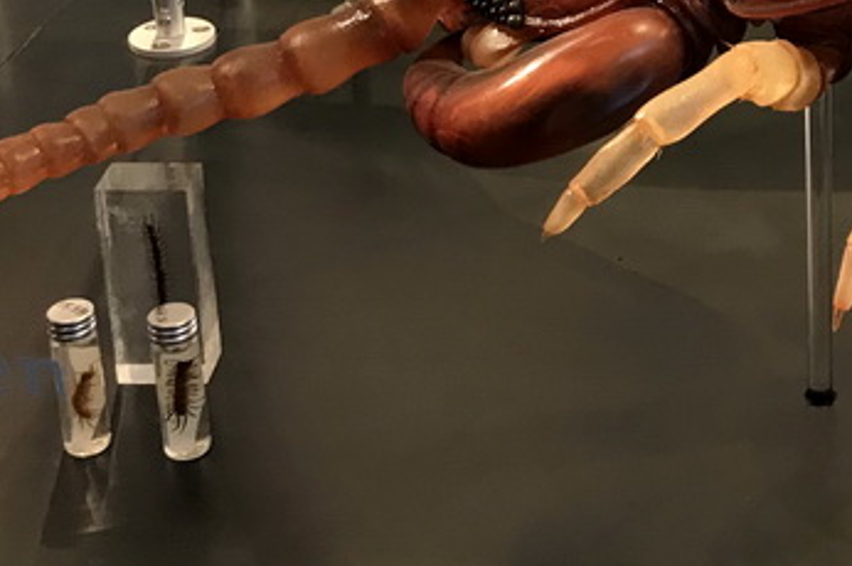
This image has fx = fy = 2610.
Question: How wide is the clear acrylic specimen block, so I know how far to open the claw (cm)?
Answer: 4.4 cm

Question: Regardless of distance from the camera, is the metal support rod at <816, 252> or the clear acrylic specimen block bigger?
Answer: the metal support rod

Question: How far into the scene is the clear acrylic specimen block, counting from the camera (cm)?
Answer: 107.7 cm

